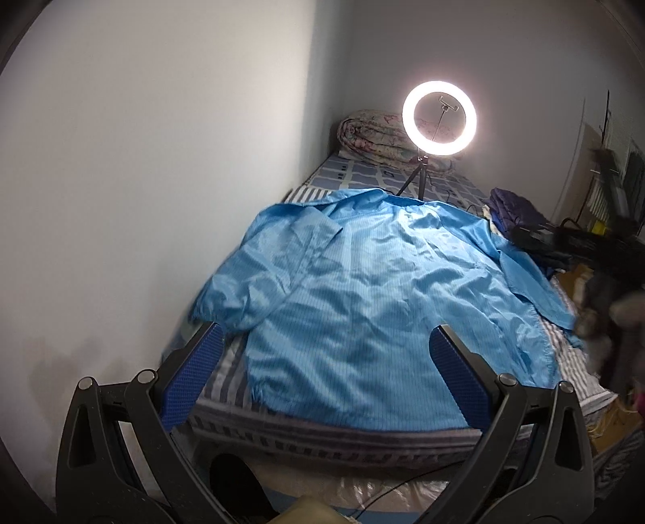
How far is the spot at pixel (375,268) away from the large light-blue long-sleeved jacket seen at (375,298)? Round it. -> 9 cm.
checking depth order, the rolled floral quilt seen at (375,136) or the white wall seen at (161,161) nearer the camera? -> The white wall.
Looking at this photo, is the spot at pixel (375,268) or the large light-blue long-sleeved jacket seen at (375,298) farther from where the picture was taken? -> The spot at pixel (375,268).
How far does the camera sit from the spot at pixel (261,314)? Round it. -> 37 cm.
